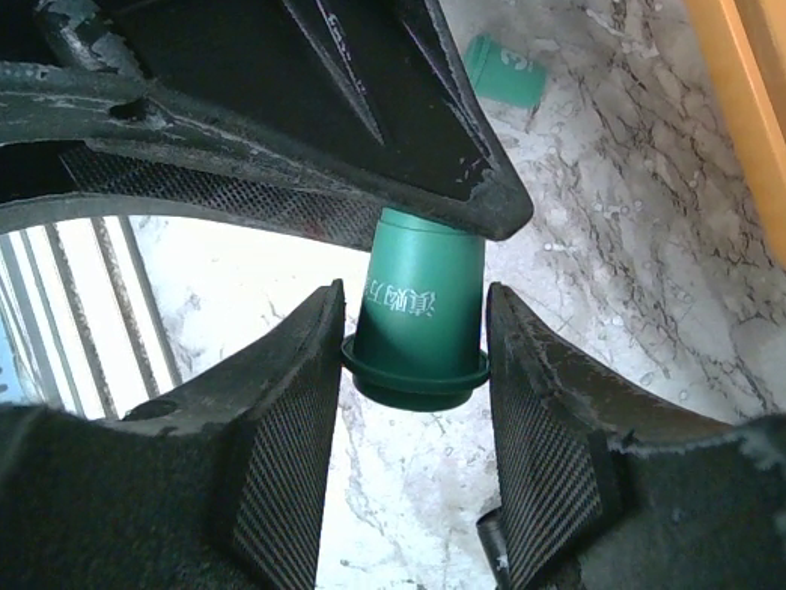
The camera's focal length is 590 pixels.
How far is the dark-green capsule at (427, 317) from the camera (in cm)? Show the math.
True span ≈ 2.8 cm
Endpoints: (364, 300), (481, 332)
Span in the image = sqrt((481 - 364)^2 + (332 - 300)^2) = 121 px
Distance from the camera = focal length * true span / span in the image = 590 * 2.8 / 121 = 13.7 cm
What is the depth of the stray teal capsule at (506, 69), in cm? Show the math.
True span ≈ 2.6 cm
Endpoints: (490, 98), (515, 54)
Span in the image = sqrt((515 - 490)^2 + (98 - 54)^2) = 51 px
Distance from the camera = focal length * true span / span in the image = 590 * 2.6 / 51 = 30.1 cm
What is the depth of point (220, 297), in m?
0.347
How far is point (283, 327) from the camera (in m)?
0.113
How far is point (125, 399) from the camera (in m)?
0.351
